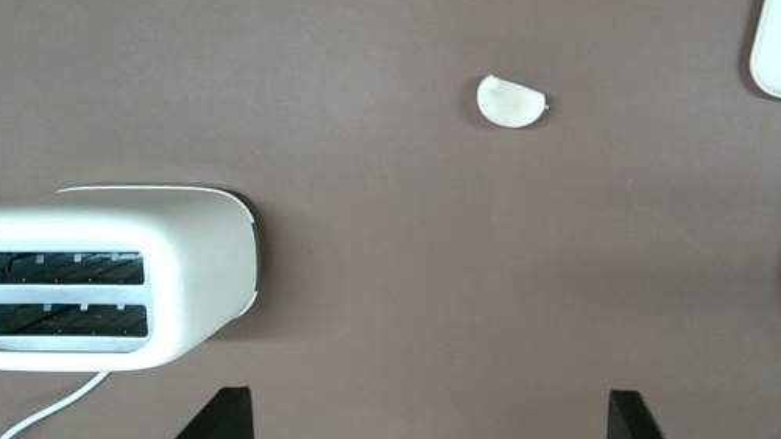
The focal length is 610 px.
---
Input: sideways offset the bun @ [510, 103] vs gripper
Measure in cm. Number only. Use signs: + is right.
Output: 4.9
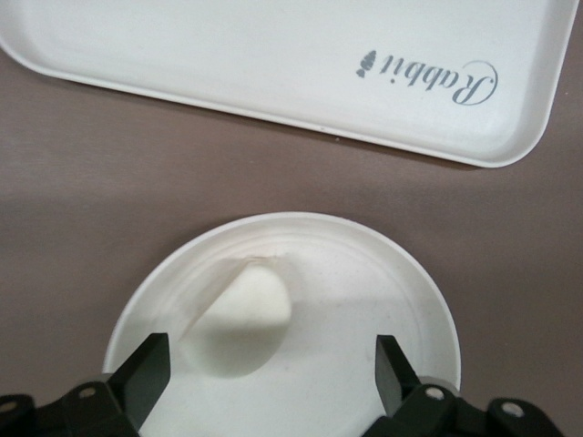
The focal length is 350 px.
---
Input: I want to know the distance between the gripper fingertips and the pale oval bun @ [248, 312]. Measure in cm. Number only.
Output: 3.1
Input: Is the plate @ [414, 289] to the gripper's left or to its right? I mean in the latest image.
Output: right
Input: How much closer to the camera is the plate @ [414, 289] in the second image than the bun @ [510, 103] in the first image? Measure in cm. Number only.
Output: 36.1
